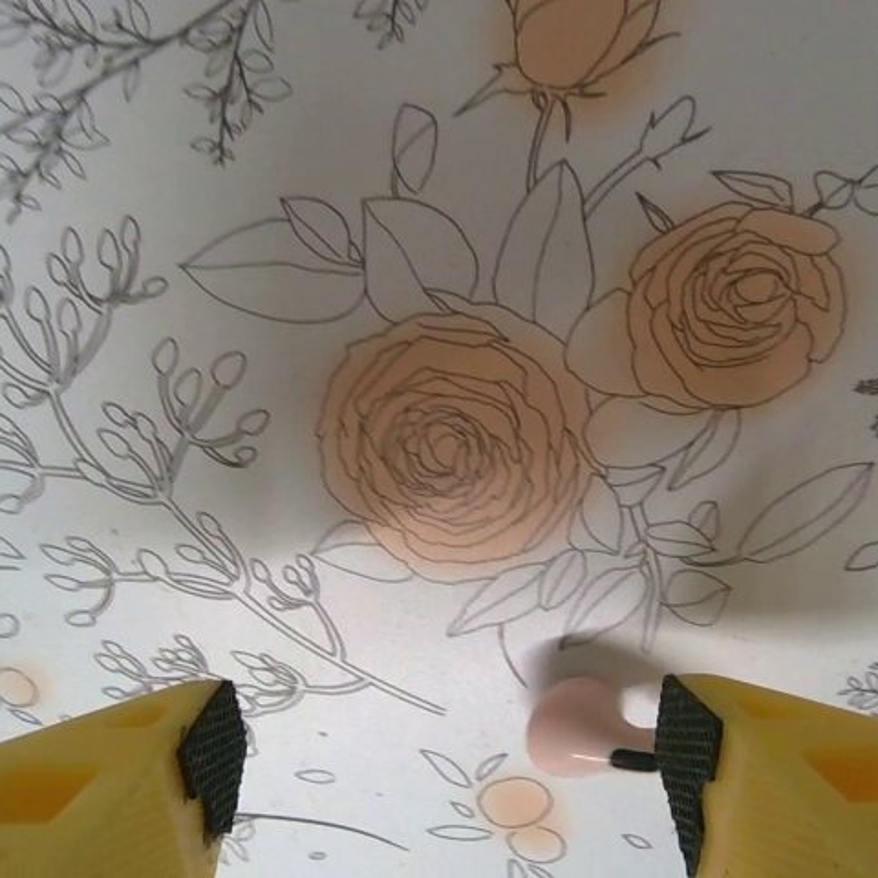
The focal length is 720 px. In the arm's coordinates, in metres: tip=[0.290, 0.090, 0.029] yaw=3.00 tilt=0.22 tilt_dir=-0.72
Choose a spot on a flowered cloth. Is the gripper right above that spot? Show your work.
Flowered cloth: pixel (127, 183)
Where the gripper would land: (472, 628)
Gap right in the picture ≈ -0.047 m
Gap up in the picture ≈ 0.067 m
Picture right, in the arm's axes = (cos(yaw), sin(yaw)) = (cos(3.00), sin(3.00)) = (-0.990, 0.141)
Picture up, in the arm's axes = (-sin(yaw), cos(yaw)) = (-0.141, -0.990)
Move = gap right · picture right + gap up · picture up = -0.047 · (-0.990, 0.141) + 0.067 · (-0.141, -0.990) = (0.037, -0.073) m
Target = tip + move = (0.290, 0.090) + (0.037, -0.073) = (0.327, 0.017) m
Distance to move = √(0.037² + (-0.073)²) = 0.082 m
Lined up (within 0.02 m)? 0.082 ≥ 0.02, so no
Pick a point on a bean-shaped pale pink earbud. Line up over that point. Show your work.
Bean-shaped pale pink earbud: pixel (582, 727)
Where the gripper would land: (472, 628)
Gap right in the picture ≈ 0.018 m
Gap up in the picture ≈ -0.013 m
Picture right, in the arm's axes = (cos(yaw), sin(yaw)) = (cos(3.00), sin(3.00)) = (-0.990, 0.141)
Picture up, in the arm's axes = (-sin(yaw), cos(yaw)) = (-0.141, -0.990)
Move = gap right · picture right + gap up · picture up = 0.018 · (-0.990, 0.141) + (-0.013) · (-0.141, -0.990) = (-0.016, 0.015) m
Target = tip + move = (0.290, 0.090) + (-0.016, 0.015) = (0.274, 0.105) m
Distance to move = √((-0.016)² + 0.015²) = 0.022 m
Already lined up (within 0.02 m)? 0.022 ≥ 0.02, so no
